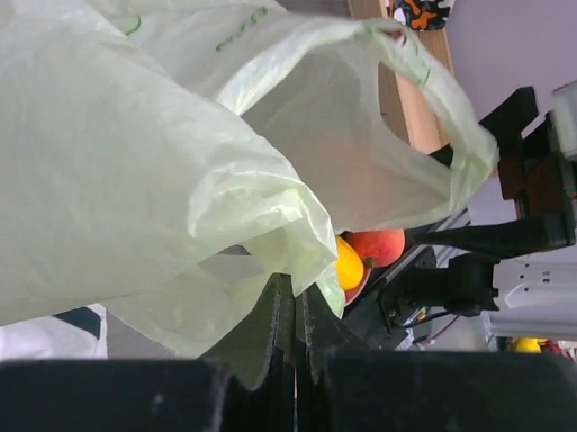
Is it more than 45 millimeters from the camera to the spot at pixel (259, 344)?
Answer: yes
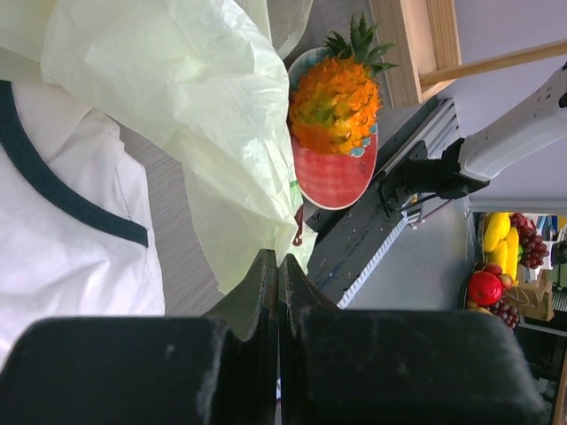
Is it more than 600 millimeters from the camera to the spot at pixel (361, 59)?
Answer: no
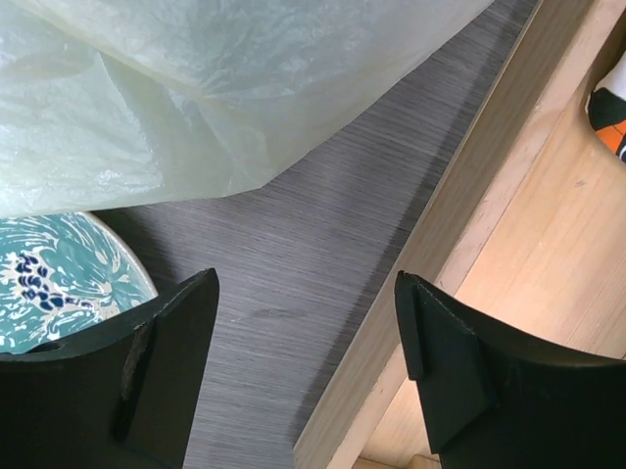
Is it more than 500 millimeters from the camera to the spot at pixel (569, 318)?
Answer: no
